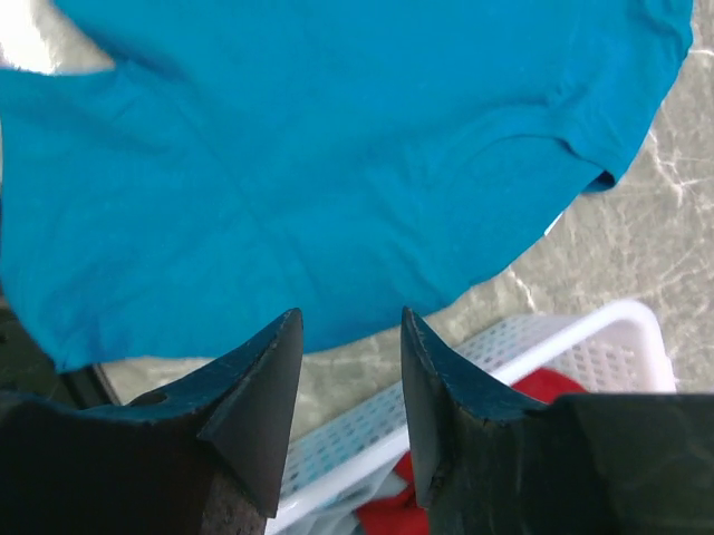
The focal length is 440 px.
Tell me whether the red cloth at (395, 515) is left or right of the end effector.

Right.

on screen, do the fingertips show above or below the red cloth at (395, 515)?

Above.

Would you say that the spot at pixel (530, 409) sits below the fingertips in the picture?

Yes.

